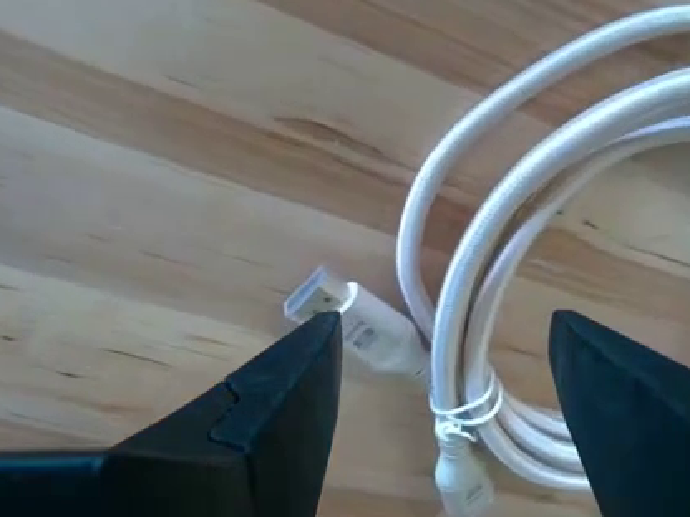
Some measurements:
Q1. Relative to the hand, does the white plug at pixel x=380, y=335 fall on the left or right?
A1. Left

Q2. Homework: given the wrist camera view, must the robot's hand move up or down to point directly at the white plug at pixel x=380, y=335?
A2. Down

Q3. What's the forward offset of the white plug at pixel x=380, y=335 from the fingertips along the tool axis?
A3. 4.7cm

